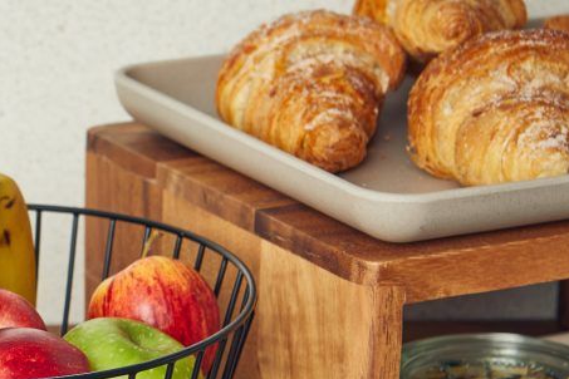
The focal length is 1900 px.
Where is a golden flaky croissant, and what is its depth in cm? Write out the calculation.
Location: (312, 85)
Opposite edges: (216, 101), (402, 70)
Size in pixels = √((402 - 216)² + (101 - 70)²) = 189 px
True size ≈ 10.4 cm
Distance from the camera = focal length · true size / size in pixels = 1900 · 10.4 / 189 = 104.6 cm
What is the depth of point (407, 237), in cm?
89.2
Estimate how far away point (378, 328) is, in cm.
88.9
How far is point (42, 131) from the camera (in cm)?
130.4
